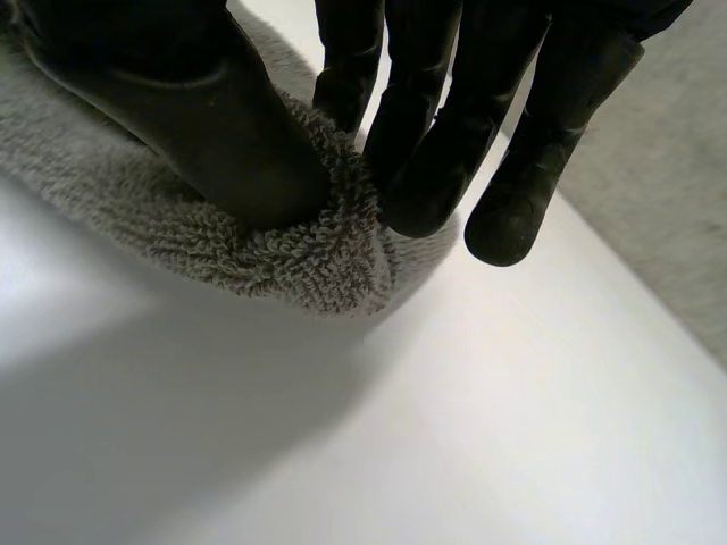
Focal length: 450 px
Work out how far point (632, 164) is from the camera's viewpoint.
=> 59.3 cm, roughly.
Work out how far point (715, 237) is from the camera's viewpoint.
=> 56.4 cm, roughly.
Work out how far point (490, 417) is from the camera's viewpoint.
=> 29.9 cm, roughly.
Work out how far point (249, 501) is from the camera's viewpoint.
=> 19.2 cm, roughly.
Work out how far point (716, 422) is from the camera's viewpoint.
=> 47.7 cm, roughly.
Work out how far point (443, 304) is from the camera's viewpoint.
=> 34.0 cm, roughly.
